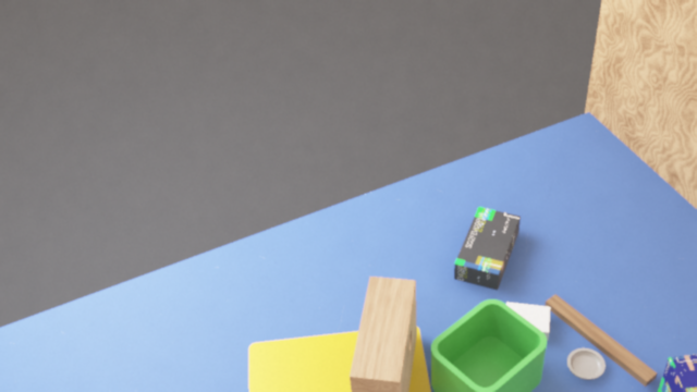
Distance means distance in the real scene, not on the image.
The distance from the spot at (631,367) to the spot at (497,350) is 7.2 inches.
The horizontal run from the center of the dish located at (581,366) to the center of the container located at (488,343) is 5.5 inches.
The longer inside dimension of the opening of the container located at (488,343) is 4.6 inches.
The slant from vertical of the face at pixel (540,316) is 90°.
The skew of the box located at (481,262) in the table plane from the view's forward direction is 26°.
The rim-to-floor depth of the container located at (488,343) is 2.9 inches.
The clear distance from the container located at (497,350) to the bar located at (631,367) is 3.4 inches.
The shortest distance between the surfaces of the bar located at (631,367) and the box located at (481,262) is 2.9 inches.
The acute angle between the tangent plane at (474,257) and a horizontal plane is 0°.
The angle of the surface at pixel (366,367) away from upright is 90°.
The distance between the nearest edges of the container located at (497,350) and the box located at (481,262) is 3.3 inches.
